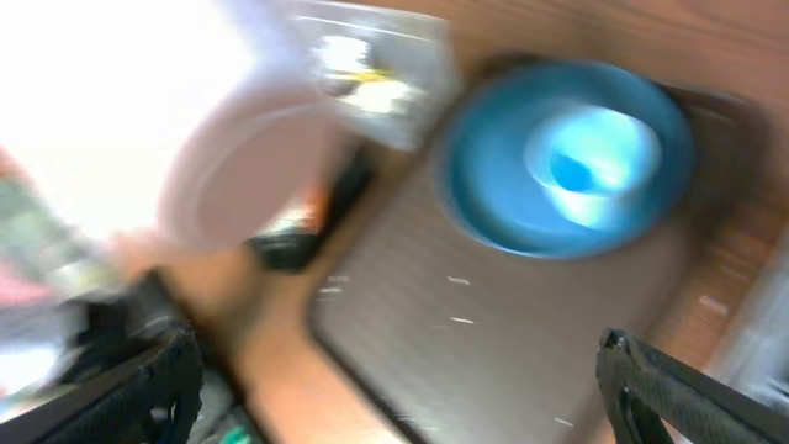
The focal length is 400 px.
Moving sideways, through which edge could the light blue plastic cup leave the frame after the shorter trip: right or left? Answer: right
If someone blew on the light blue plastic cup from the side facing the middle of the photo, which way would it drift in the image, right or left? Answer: right
